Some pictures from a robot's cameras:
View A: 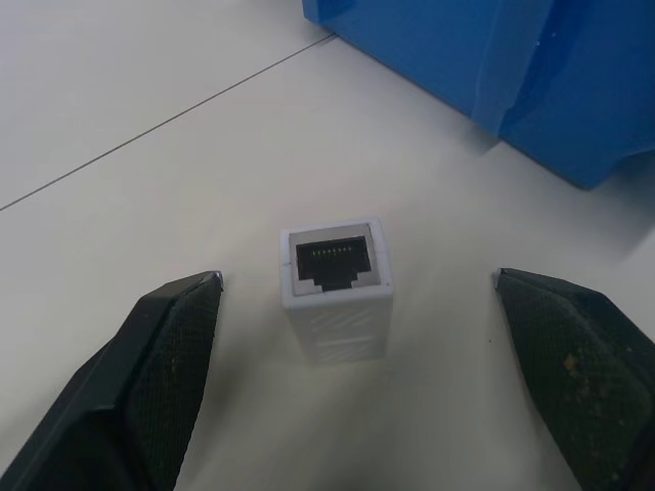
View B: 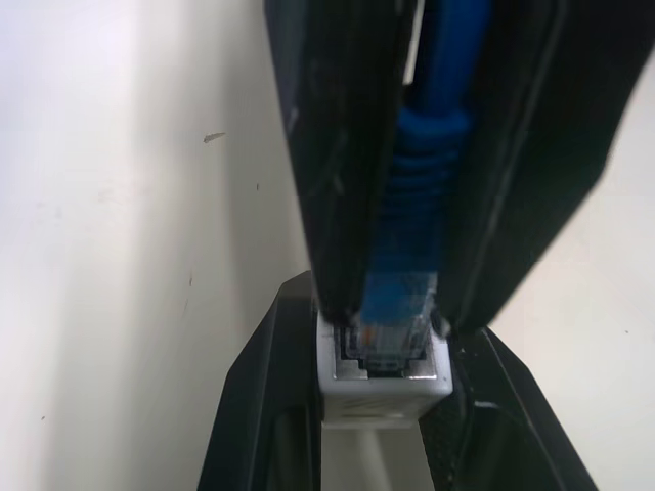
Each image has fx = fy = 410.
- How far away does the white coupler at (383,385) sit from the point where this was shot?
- around 6.2 centimeters
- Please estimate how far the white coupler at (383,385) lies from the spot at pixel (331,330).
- around 1.2 centimeters
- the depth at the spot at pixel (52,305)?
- around 10.0 centimeters
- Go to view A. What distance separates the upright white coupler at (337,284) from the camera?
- around 7.9 centimeters
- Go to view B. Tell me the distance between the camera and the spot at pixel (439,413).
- around 6.8 centimeters
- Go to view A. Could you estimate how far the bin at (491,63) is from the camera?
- around 10.5 centimeters
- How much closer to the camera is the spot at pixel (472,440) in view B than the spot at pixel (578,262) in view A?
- 4.5 centimeters
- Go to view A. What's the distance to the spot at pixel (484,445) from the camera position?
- around 8.3 centimeters
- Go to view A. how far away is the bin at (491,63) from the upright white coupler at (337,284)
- around 7.4 centimeters
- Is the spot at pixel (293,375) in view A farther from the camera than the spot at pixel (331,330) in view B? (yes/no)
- yes
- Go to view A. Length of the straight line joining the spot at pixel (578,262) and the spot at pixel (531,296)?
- around 3.4 centimeters
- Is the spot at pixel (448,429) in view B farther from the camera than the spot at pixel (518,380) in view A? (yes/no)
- no
